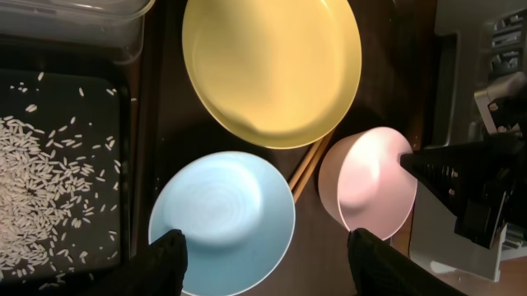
Could you tell me how far to the left or right the blue bowl seen at (222, 218) is from the fingers?
1) 4.1 centimetres to the right 2) 4.1 centimetres to the left
=> 2
What is the forward (approach-axis) distance from the jaw tips to the blue bowl seen at (222, 218)?
1) 54.8 centimetres 2) 21.0 centimetres 3) 33.9 centimetres 4) 13.0 centimetres
=> 4
